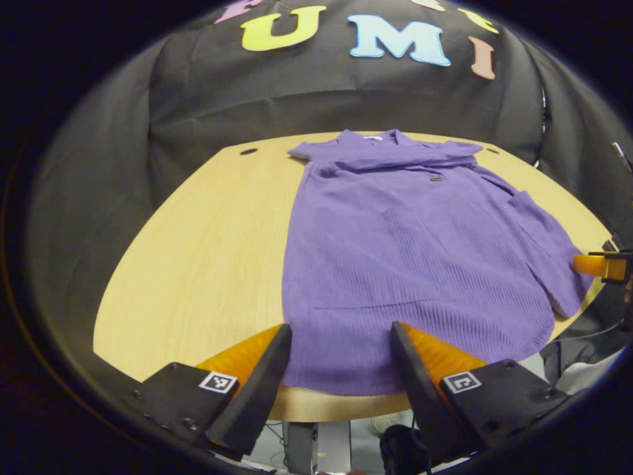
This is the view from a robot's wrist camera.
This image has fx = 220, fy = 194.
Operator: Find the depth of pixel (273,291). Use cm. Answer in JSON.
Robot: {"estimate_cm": 19.0}
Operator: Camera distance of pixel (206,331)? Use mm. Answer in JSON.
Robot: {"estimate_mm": 160}
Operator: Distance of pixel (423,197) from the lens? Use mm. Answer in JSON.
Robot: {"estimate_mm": 275}
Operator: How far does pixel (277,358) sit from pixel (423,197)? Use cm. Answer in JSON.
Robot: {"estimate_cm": 28.9}
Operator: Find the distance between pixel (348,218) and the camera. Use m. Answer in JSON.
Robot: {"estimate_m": 0.260}
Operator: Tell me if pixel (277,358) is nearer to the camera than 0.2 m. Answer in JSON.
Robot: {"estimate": true}
